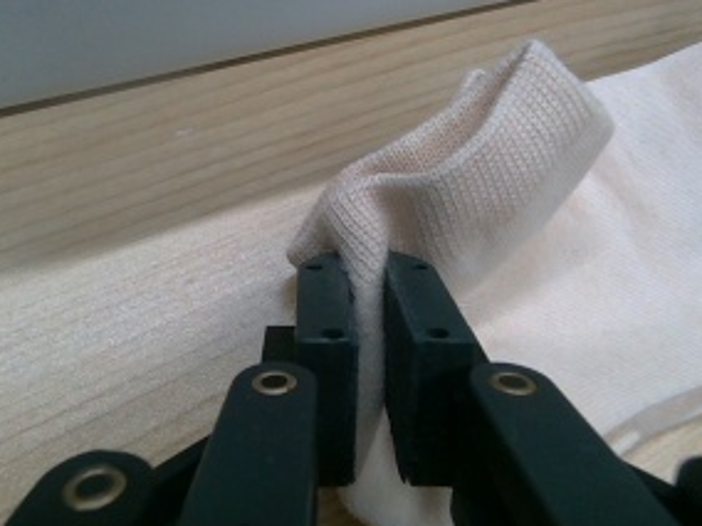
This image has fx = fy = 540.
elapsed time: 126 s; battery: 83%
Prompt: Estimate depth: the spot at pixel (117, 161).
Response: Approx. 12.4 centimetres.

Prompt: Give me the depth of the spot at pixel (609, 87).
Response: Approx. 15.4 centimetres.

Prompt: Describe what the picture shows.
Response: A black gripper is pinching a fold of pale, knitted-looking fabric above a light wood-grain surface.

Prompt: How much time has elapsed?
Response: 126 seconds have elapsed.

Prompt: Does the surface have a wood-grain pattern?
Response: Yes, it does.

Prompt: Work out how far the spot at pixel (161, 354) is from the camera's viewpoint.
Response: Approx. 10.7 centimetres.

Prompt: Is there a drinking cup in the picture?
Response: No, there isn't.

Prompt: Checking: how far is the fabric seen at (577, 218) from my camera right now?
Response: Approx. 12.6 centimetres.

